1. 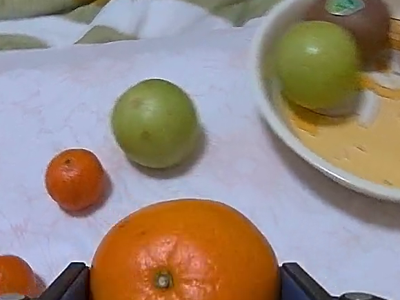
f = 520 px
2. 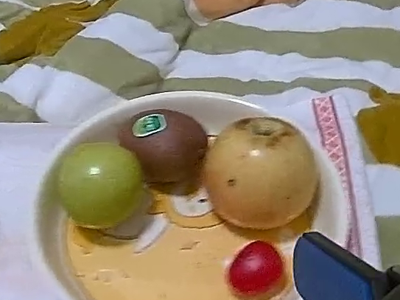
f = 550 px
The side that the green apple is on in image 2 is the left.
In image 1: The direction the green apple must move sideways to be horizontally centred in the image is left.
